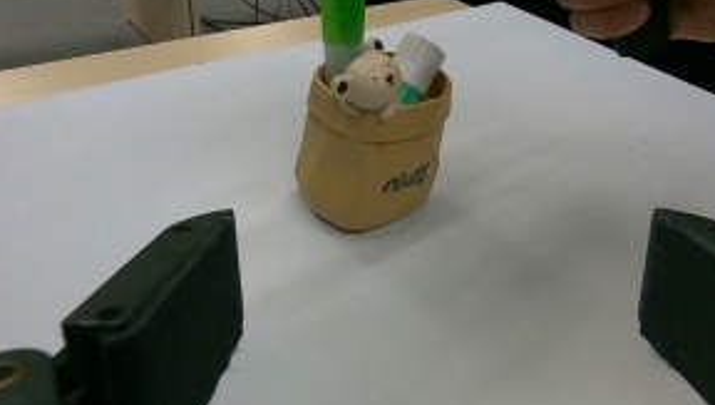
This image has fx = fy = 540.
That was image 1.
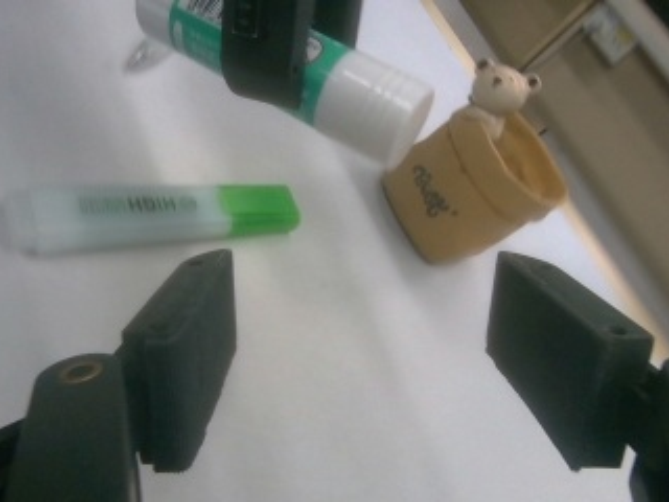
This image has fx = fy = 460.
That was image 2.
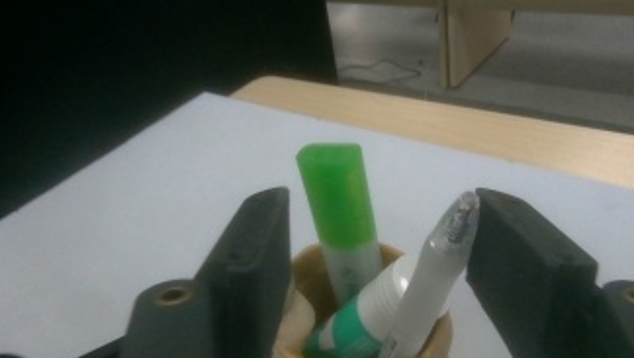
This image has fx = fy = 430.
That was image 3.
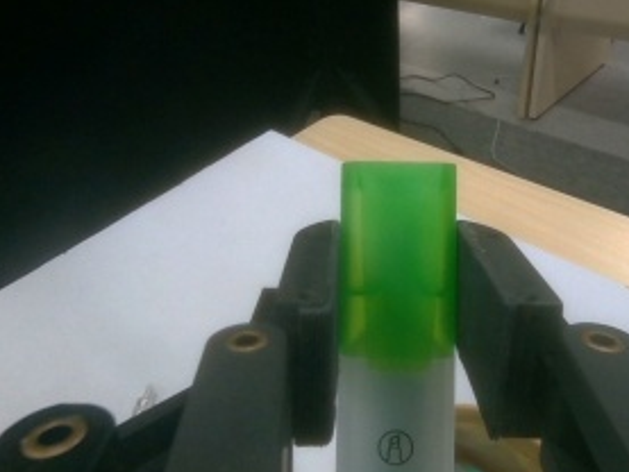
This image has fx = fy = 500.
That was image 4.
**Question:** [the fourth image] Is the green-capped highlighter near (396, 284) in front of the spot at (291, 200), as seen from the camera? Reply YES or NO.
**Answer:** YES.

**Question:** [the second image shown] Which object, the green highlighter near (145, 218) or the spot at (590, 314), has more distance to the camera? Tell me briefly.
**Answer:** The green highlighter near (145, 218), by depth.

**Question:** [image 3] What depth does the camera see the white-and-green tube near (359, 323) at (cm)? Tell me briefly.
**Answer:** Depth: 15.8cm.

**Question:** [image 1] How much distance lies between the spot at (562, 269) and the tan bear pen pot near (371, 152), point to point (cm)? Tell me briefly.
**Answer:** Around 12.8cm, point to point.

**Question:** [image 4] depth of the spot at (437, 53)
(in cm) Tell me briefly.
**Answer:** Somewhere near 221.0cm.

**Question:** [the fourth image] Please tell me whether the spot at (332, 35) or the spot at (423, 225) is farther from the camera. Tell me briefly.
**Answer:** The spot at (332, 35) is the farther one.

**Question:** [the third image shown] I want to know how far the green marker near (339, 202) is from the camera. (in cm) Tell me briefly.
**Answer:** It's about 16.0cm away.

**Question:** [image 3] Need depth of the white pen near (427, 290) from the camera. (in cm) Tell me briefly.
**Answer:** The white pen near (427, 290) sits about 10.2cm away.

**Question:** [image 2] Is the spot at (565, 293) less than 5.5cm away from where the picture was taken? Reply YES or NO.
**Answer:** NO.

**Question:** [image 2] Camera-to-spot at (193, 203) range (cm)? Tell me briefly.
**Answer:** 19.1cm, roughly.

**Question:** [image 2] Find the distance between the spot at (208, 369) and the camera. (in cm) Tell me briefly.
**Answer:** 7.9cm or so.

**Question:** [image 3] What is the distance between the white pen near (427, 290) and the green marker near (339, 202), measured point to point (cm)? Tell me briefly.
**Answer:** ~6.3cm

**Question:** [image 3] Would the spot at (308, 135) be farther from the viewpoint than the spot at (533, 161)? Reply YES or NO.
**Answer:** YES.

